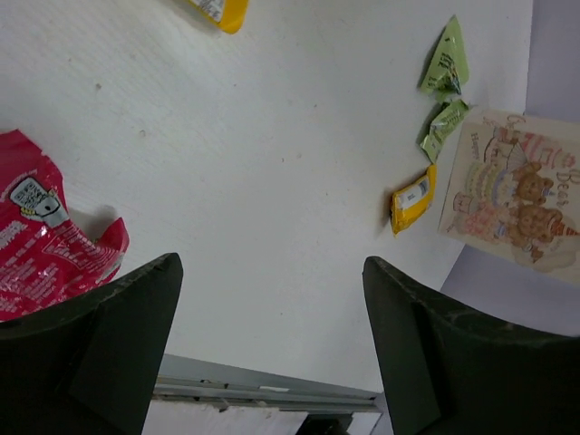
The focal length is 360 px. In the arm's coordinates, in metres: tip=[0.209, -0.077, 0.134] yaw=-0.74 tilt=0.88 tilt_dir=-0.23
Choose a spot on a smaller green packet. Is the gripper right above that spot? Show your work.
Smaller green packet: at (454, 112)
Spot straight below the gripper: (137, 184)
Gap right in the image ≈ 0.420 m
Gap up in the image ≈ -0.013 m, ignoring height (the point only appears above the landing spot because of the viewpoint)
Image right, in the arm's axes = (cos(yaw), sin(yaw)) = (cos(-0.74), sin(-0.74)) = (0.738, -0.674)
Image up, in the arm's axes = (-sin(yaw), cos(yaw)) = (0.674, 0.738)
Move = gap right × image right + gap up × image up = 0.420 × (0.738, -0.674) + (-0.013) × (0.674, 0.738) = (0.301, -0.293) m
Goal = tip + move = (0.209, -0.077) + (0.301, -0.293) = (0.510, -0.370) m
Distance to move = √(0.301² + (-0.293)²) = 0.420 m
Lined up (within 0.02 m)? 0.420 ≥ 0.02, so no
